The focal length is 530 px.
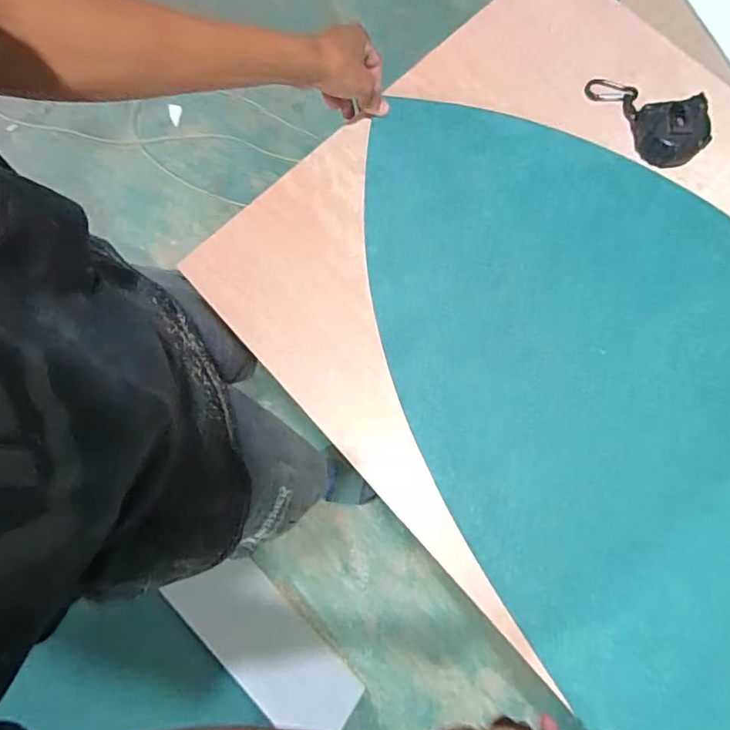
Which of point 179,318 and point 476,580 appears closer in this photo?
point 476,580

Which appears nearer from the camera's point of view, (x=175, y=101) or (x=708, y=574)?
(x=708, y=574)

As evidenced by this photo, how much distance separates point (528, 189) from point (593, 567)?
38.5cm

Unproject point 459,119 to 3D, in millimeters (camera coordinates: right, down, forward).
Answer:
(110, -281, 578)

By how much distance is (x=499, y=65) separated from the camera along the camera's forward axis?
581 millimetres

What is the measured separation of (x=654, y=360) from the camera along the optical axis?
510 millimetres

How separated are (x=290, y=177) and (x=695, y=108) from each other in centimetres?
44.4

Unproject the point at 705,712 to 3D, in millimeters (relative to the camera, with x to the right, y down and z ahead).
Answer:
(296, 297, 469)

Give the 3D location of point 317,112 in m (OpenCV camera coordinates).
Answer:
(-0.132, -0.738, 1.503)

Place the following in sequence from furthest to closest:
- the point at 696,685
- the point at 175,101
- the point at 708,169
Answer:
the point at 175,101
the point at 708,169
the point at 696,685

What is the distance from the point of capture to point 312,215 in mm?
586

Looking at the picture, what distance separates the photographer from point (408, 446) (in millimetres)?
535

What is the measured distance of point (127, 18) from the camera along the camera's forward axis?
1.284ft

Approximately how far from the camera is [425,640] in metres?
1.287

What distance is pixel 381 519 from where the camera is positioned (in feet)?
4.329

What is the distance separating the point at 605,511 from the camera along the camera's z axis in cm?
50.5

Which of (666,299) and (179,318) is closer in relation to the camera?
(666,299)

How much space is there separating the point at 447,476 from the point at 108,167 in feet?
4.598

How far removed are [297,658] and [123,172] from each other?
1304mm

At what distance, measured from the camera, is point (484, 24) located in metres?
0.593

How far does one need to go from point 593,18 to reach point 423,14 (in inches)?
51.67

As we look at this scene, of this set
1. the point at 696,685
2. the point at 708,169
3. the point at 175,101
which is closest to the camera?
the point at 696,685

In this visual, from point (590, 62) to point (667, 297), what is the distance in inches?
11.48
